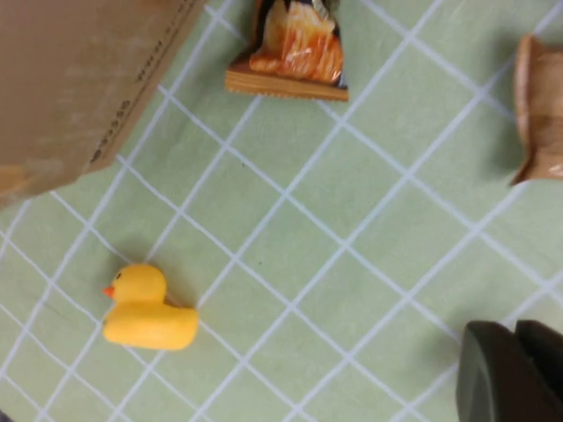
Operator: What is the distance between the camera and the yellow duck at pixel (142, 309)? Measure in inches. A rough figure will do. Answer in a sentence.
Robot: The yellow duck at pixel (142, 309) sits 12 inches from the camera.
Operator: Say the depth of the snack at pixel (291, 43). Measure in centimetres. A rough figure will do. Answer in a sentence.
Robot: In camera coordinates, the snack at pixel (291, 43) has a depth of 24 centimetres.
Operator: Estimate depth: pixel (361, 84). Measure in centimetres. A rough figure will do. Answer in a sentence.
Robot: The distance from the camera to pixel (361, 84) is 26 centimetres.
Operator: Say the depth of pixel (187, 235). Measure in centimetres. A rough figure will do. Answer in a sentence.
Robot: In camera coordinates, pixel (187, 235) has a depth of 32 centimetres.
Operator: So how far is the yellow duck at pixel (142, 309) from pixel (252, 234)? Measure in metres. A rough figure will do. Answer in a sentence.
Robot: In the real scene, the yellow duck at pixel (142, 309) and pixel (252, 234) are separated by 0.07 metres, point to point.
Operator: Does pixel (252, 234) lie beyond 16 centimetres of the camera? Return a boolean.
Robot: true
